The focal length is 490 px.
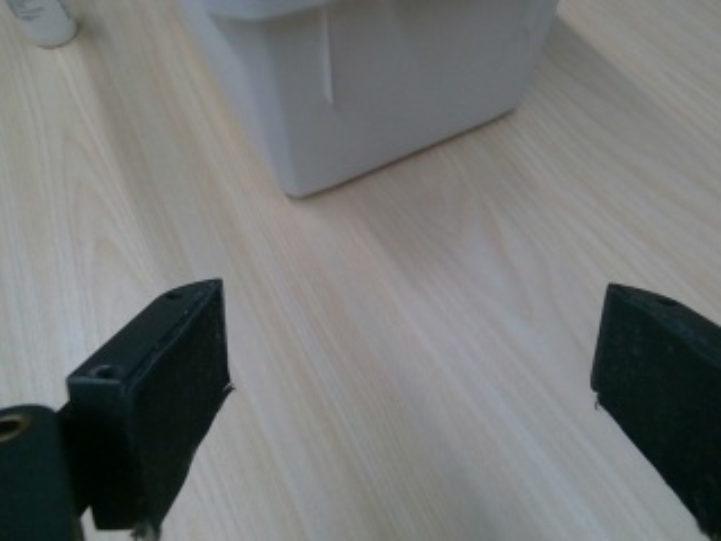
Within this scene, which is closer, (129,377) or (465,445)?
(129,377)

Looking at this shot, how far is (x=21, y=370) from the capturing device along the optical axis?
0.225 m

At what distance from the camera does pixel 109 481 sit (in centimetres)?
6.5

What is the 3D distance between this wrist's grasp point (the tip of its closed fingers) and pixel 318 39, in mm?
121

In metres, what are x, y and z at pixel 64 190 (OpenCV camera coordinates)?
(-0.166, -0.045, 0.273)

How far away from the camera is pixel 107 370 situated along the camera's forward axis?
65 mm

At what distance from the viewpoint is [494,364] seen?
0.224 metres

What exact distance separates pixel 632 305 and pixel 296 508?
0.160 m

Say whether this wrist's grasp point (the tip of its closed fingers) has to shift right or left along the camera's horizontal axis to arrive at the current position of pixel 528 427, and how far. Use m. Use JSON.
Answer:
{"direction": "right", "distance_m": 0.063}

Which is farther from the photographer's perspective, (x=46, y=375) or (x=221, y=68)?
(x=221, y=68)

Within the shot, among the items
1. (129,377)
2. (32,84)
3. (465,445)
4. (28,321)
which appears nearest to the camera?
(129,377)

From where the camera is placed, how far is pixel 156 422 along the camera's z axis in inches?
2.72

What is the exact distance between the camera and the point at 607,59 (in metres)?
0.320

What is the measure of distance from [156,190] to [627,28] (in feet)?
1.081

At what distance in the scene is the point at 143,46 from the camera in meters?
0.329

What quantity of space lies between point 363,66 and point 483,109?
0.313ft

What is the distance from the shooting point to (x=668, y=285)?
242 mm

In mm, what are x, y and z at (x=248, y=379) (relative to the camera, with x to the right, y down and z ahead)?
(-50, 49, 222)

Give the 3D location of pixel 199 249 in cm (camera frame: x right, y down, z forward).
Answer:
(-8.4, -1.1, 25.5)

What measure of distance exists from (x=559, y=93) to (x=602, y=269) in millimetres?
125

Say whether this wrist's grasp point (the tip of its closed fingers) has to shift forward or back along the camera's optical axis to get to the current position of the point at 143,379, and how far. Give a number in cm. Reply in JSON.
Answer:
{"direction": "back", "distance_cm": 4.7}

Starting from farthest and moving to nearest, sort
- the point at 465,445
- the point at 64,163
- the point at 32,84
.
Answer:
the point at 32,84 → the point at 64,163 → the point at 465,445

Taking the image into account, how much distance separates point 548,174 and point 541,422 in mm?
139

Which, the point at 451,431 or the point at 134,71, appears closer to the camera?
the point at 451,431

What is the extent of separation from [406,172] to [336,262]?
69 millimetres

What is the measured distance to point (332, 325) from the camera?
0.234 metres

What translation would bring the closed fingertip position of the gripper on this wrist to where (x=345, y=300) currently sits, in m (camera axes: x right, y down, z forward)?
(-0.016, 0.008, 0.128)
